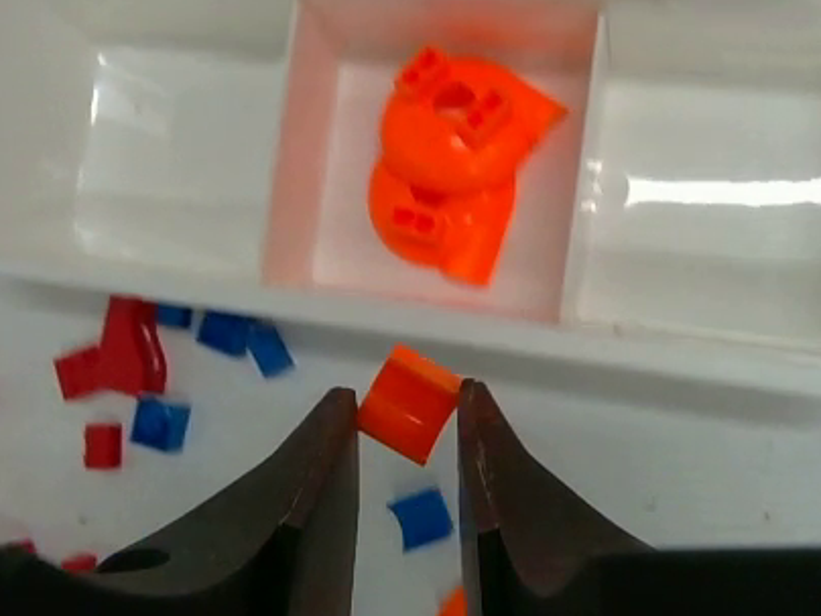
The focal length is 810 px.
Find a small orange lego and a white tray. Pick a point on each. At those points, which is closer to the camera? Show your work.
Small orange lego: at (411, 401), depth: about 14.4 cm
White tray: at (456, 316), depth: about 19.1 cm
Comparison: 14.4 < 19.1
Closer: small orange lego
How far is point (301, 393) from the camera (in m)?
0.267
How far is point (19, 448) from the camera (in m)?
0.292
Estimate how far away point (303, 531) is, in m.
0.089
